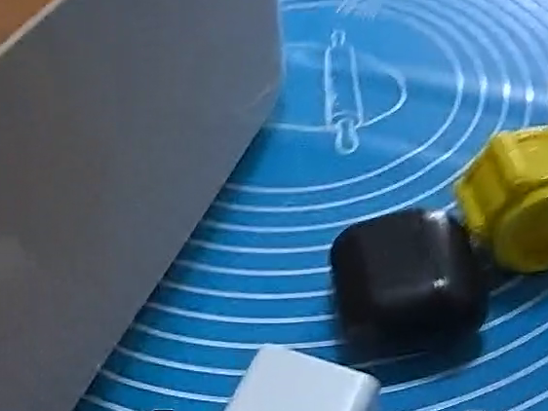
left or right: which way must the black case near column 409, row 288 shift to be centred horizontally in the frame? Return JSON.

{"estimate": "left"}

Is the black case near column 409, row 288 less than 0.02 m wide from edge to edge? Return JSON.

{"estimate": false}

